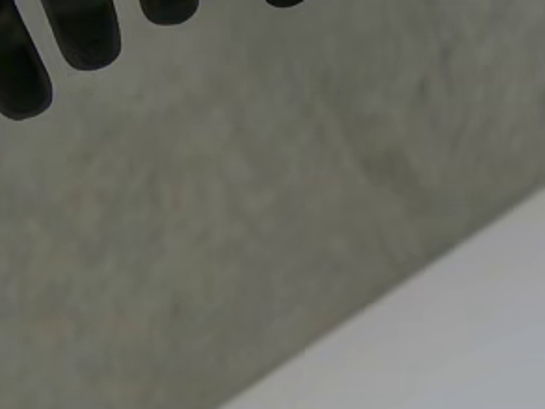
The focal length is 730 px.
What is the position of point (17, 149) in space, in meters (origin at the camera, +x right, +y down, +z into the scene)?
(-0.210, -0.044, 0.619)

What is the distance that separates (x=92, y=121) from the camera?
631 millimetres

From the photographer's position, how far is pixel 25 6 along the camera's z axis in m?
0.613

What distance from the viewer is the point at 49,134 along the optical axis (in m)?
0.624

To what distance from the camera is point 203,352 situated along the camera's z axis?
66.1 cm

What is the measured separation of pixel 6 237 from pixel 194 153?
0.173 meters

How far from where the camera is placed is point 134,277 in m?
0.645

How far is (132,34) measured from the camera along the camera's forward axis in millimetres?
634

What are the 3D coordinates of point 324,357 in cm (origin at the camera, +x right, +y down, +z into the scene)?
(4.6, 13.6, 63.8)

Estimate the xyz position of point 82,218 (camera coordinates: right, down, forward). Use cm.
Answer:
(-16.1, 1.3, 63.3)

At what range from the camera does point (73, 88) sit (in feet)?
2.054

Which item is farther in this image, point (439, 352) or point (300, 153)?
point (300, 153)

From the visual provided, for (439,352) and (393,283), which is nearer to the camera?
(439,352)

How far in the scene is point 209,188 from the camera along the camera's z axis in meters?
0.655

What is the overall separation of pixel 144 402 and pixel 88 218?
172 mm

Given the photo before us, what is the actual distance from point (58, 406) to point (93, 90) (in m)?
0.275

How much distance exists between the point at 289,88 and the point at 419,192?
0.159 m

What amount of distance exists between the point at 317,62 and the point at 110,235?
0.784ft

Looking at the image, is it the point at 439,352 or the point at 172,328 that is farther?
the point at 172,328

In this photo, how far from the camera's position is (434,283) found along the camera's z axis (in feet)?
2.159

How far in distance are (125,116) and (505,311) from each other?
13.81 inches
